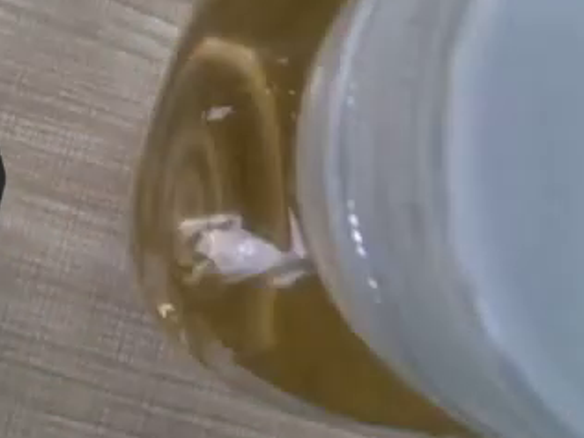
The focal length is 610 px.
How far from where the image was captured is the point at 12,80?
7.25 inches

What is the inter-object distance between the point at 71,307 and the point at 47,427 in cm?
4.0

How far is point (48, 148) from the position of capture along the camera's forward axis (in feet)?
0.617

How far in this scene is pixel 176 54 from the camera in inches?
7.75

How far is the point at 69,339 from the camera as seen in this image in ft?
0.627

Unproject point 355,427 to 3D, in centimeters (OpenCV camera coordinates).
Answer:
(2.0, 7.0, 21.4)

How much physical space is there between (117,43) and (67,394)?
11.7 centimetres

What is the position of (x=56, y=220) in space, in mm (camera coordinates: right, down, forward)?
(-77, 1, 189)

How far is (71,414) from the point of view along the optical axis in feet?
0.631

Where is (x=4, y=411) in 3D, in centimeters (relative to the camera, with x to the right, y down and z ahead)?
(-9.3, 6.3, 18.6)

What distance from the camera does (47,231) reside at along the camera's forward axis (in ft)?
0.618

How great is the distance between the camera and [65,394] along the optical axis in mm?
192

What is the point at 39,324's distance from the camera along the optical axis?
7.42 inches

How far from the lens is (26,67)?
0.608 ft

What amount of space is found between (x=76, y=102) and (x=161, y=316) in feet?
0.251
